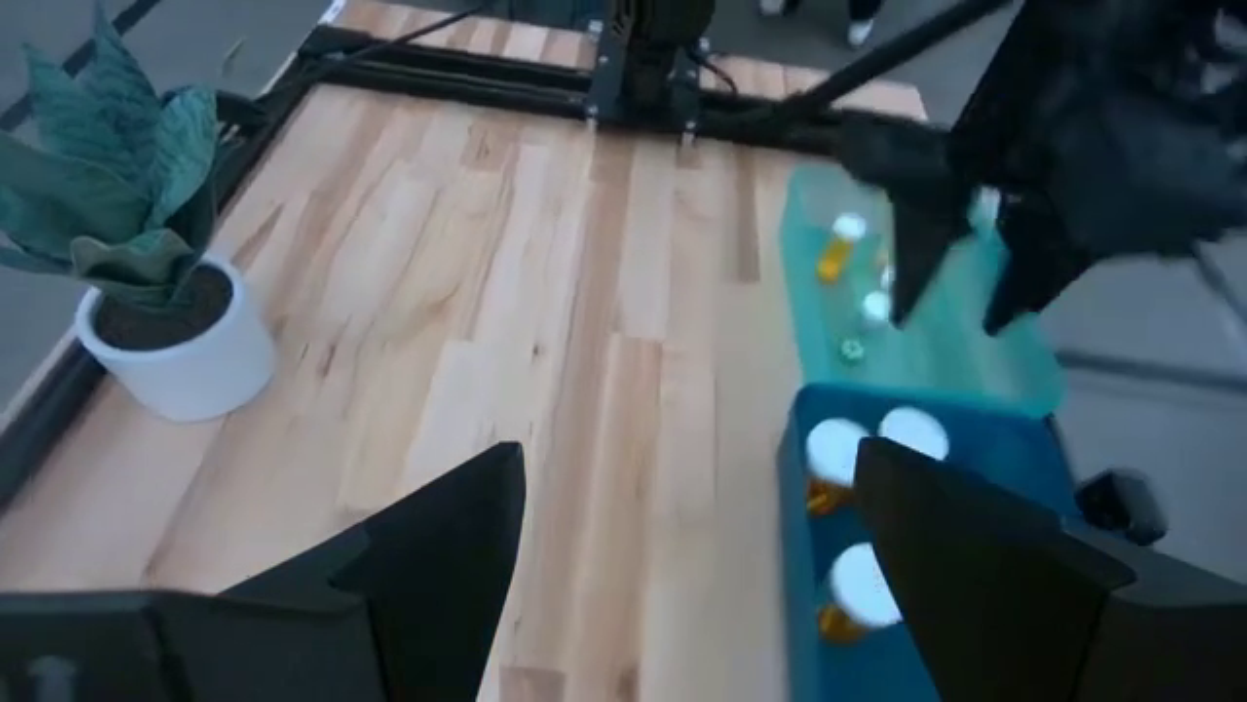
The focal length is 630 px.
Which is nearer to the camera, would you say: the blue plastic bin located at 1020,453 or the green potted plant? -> The green potted plant.
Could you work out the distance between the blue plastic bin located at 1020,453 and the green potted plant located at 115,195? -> Approx. 59.1 cm.
